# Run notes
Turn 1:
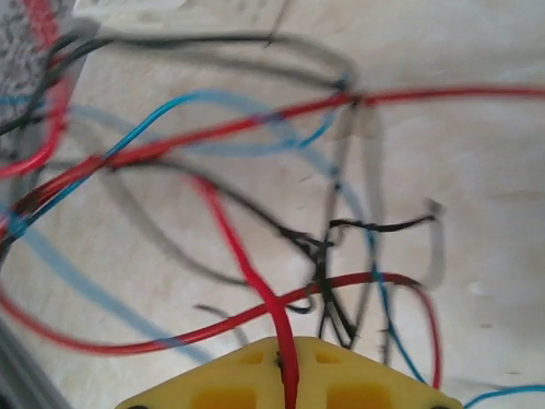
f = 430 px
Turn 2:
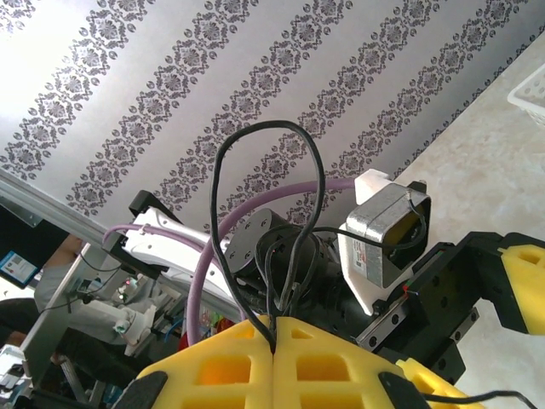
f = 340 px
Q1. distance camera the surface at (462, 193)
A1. 0.568 m.

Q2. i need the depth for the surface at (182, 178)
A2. 0.723 m.

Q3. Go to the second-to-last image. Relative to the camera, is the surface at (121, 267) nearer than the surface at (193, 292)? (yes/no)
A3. No.

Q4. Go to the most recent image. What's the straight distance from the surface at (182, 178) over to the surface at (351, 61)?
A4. 0.425 m.

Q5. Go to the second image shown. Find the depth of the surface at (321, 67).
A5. 0.670 m.

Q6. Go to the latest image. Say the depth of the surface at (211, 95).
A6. 0.659 m.

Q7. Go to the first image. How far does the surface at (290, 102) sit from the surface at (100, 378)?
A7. 0.278 m.

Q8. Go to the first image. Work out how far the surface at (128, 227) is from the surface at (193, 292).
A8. 0.128 m.

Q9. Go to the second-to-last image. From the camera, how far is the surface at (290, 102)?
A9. 0.315 m.

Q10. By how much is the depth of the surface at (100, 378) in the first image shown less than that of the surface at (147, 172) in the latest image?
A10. 0.335 m.

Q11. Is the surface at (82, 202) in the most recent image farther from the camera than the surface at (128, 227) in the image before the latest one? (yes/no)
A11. Yes.

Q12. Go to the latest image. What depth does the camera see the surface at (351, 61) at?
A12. 0.674 m.

